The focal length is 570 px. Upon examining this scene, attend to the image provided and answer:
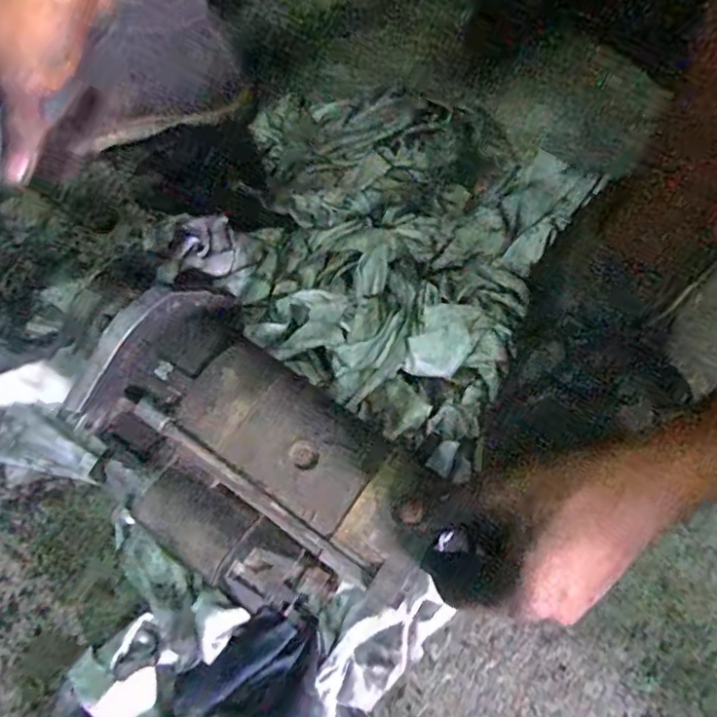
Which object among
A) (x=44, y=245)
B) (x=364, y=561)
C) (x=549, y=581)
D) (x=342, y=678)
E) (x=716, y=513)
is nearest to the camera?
(x=549, y=581)

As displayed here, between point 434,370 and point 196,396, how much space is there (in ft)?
0.586

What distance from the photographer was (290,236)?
51.6 centimetres

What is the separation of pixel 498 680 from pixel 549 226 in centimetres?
36.3

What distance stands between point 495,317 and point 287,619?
26.2cm

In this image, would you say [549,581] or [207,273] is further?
[207,273]

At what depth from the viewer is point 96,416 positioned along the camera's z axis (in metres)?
0.375

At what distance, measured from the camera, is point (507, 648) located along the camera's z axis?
1.309 feet

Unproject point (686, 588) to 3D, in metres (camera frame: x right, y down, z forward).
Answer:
(0.237, 0.166, 0.414)

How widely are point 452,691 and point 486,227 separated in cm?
36.7

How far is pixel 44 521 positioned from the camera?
43.4cm

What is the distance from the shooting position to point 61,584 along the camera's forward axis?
417 millimetres

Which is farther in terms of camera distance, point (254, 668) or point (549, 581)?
point (254, 668)

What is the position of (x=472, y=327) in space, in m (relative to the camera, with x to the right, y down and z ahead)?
(0.088, -0.024, 0.441)

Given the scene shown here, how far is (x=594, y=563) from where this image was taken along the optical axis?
27.1 cm

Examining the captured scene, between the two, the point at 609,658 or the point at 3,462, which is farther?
the point at 3,462

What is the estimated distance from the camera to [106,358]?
36.0 centimetres

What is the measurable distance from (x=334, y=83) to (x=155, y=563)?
51.7cm

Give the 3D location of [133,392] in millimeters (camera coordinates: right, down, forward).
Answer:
(-148, 22, 379)

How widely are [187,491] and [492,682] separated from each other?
244 millimetres

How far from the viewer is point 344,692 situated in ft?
1.235

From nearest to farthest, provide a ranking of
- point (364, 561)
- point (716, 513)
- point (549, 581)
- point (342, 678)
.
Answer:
1. point (549, 581)
2. point (364, 561)
3. point (342, 678)
4. point (716, 513)

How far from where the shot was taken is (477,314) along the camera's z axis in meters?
0.447
